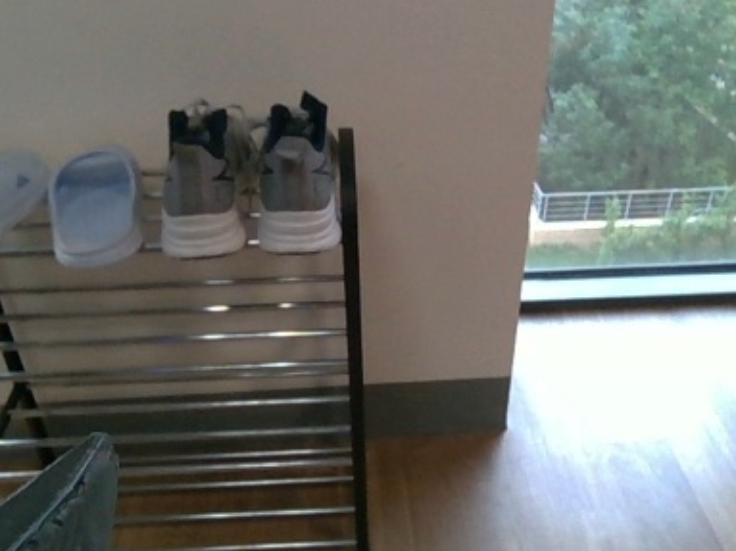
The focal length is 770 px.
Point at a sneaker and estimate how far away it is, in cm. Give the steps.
Pixel: (298, 223)
Edges: (298, 110), (298, 252)
Size in pixels = 252 − 110 = 142 px
Real size ≈ 13.5 cm
Depth = focal length × real size / size in pixels = 770 × 13.5 / 142 = 73.2 cm
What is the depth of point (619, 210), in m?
1.39
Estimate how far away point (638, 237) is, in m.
1.43
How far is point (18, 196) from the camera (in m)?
0.73
